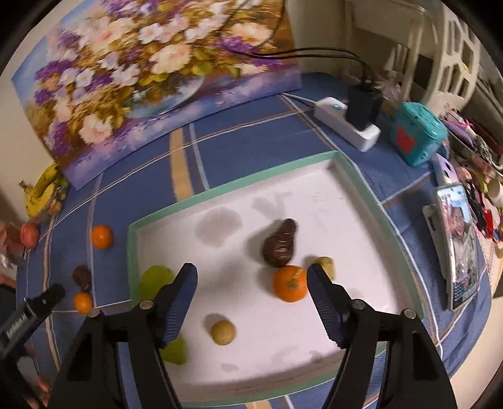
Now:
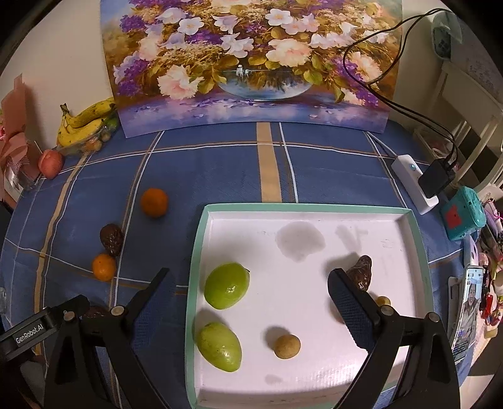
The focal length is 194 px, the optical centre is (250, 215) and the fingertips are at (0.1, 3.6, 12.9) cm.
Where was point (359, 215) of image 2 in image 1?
[275, 179]
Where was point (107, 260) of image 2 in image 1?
[83, 295]
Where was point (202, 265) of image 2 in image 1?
[140, 278]
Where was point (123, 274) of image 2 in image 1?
[99, 303]
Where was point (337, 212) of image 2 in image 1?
[248, 185]
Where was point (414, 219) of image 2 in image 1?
[345, 159]
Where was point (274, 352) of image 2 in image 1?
[214, 340]
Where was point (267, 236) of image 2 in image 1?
[186, 234]
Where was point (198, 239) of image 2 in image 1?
[130, 257]
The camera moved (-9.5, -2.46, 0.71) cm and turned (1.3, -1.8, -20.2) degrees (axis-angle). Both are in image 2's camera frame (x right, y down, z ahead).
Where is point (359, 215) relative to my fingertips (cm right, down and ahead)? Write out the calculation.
In image 1: (275, 179)
Lens distortion: too large to triangulate
Estimated depth ≈ 22.7 cm
Right of the camera ≈ 14.5 cm
Down from the camera ≈ 0.0 cm
Offset = (right, down, depth) − fingertips = (14.5, 0.0, 22.7) − (0.1, 3.6, 12.9) = (14.4, -3.6, 9.8) cm
Between the fingers? no
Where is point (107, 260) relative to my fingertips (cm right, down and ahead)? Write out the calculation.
In image 1: (83, 295)
Lens distortion: too large to triangulate
Estimated depth ≈ 18.9 cm
Right of the camera ≈ -18.0 cm
Down from the camera ≈ 5.7 cm
Offset = (right, down, depth) − fingertips = (-18.0, 5.7, 18.9) − (0.1, 3.6, 12.9) = (-18.1, 2.1, 6.0) cm
Between the fingers? no
